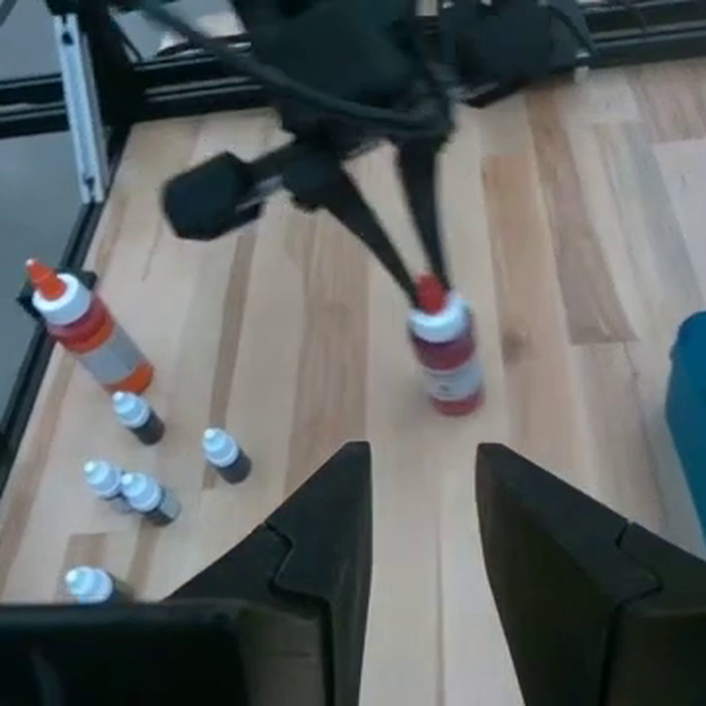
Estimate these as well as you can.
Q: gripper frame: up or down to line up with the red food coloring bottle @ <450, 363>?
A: down
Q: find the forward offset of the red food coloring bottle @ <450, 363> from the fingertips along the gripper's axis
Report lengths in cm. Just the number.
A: 21.1
